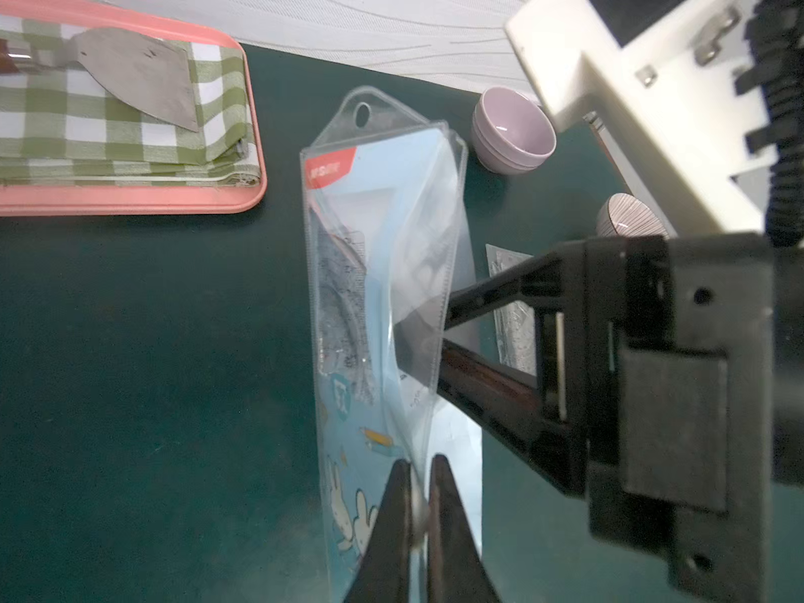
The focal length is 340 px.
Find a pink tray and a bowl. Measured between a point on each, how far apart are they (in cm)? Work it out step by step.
Pink tray: pixel (16, 199), depth ≈ 23.3 cm
Bowl: pixel (512, 124), depth ≈ 46.2 cm
Gap across the image ≈ 43.8 cm
Depth gap = 46.2 - 23.3 = 22.9 cm
Distance = sqrt(gap across the image^2 + depth gap^2) = sqrt(43.8^2 + 22.9^2) = 49.4 cm
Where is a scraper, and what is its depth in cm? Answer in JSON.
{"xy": [140, 68], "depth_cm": 29.1}
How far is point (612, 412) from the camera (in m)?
0.08
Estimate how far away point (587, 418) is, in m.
0.09
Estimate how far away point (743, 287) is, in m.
0.07
